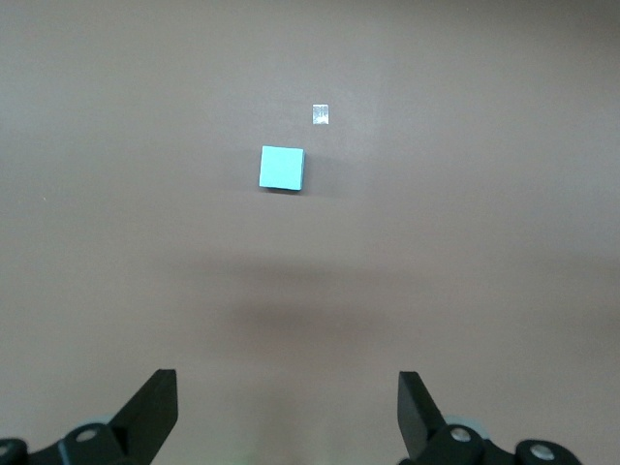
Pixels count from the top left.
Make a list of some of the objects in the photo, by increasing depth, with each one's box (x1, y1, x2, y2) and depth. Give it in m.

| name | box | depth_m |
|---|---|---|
| light blue cube | [259, 146, 304, 191] | 0.556 |
| small silver square | [313, 104, 328, 125] | 0.590 |

